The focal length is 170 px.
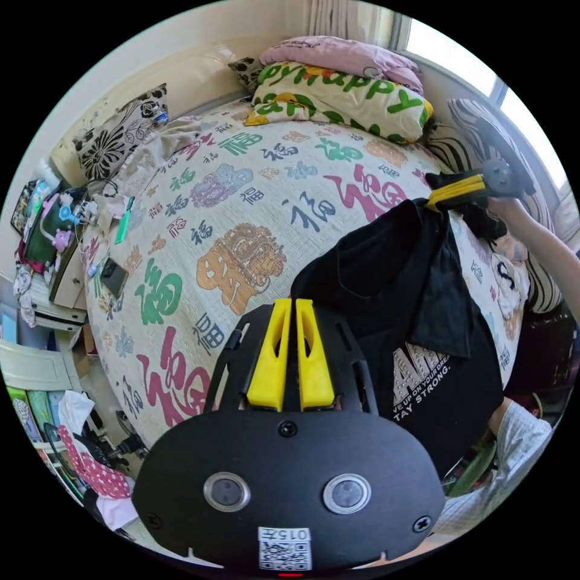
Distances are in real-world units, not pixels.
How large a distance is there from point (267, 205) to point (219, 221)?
0.427ft

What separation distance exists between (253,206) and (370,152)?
0.51 meters

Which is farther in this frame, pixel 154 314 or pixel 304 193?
pixel 304 193

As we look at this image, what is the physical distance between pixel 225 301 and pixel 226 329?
56 millimetres

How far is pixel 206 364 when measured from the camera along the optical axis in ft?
0.98

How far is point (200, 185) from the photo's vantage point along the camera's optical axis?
42.7cm

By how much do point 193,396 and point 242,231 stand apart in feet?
1.25

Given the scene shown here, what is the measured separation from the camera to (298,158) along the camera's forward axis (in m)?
0.44

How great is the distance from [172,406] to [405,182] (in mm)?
915

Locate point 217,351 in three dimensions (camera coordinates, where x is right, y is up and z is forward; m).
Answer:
(-0.147, -0.109, 0.306)

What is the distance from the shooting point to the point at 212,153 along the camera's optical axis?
1.556 ft

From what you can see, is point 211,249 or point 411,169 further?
point 411,169

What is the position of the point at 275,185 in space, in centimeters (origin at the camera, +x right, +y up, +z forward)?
(-4.8, 30.1, 40.8)

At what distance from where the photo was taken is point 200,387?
11.32 inches

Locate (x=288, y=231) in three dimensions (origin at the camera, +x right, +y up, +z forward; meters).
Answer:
(-0.009, 0.146, 0.368)

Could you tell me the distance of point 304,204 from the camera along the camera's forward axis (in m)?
0.39

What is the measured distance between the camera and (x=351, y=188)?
40.0 centimetres

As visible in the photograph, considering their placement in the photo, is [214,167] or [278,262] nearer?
[278,262]

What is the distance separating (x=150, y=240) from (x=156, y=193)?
0.24m

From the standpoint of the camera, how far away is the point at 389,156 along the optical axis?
1.523 ft

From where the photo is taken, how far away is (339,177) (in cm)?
41.4
